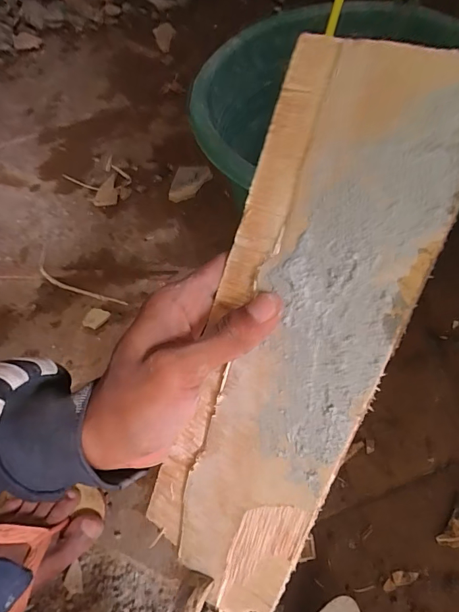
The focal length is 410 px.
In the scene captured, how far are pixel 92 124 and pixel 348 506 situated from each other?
0.777 meters

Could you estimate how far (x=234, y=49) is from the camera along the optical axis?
423 mm

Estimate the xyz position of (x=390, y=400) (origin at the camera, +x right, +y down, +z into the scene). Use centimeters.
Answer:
(17.0, 10.1, 41.5)

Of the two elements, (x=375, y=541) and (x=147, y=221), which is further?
(x=147, y=221)

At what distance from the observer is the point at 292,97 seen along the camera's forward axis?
7.38 inches

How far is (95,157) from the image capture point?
745mm

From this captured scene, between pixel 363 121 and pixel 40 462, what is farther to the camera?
pixel 40 462

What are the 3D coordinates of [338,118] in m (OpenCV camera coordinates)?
(0.045, -0.076, 0.175)

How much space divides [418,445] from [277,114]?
35.1 centimetres

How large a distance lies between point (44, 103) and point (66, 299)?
492mm

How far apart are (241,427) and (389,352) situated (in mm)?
80

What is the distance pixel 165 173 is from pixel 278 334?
558 millimetres

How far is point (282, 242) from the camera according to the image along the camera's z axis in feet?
0.624

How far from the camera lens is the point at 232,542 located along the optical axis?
201mm

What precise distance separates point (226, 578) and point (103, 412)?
112 mm

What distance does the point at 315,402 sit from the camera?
17.9 cm

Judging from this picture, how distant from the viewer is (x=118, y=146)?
0.741 meters

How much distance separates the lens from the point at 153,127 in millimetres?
759

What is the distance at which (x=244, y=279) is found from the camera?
20.2 centimetres

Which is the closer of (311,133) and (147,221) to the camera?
(311,133)

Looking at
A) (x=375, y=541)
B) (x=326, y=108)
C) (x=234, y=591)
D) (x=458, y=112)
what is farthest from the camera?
(x=375, y=541)

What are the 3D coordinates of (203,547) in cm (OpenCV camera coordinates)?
(-1.4, 13.0, 20.9)

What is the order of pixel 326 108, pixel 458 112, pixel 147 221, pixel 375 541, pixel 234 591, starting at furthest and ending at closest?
pixel 147 221 → pixel 375 541 → pixel 234 591 → pixel 326 108 → pixel 458 112
